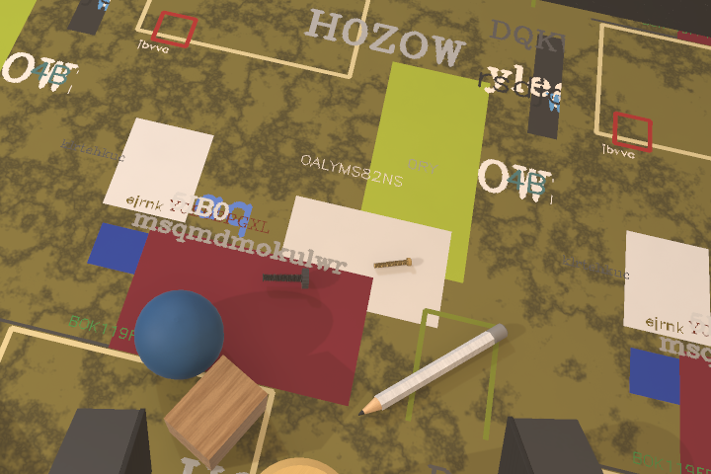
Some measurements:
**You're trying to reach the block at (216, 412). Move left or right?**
left

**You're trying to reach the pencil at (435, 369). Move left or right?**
right

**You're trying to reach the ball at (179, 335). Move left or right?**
left

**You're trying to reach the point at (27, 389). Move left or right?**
left

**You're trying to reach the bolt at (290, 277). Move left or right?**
left

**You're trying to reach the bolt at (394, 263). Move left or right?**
right

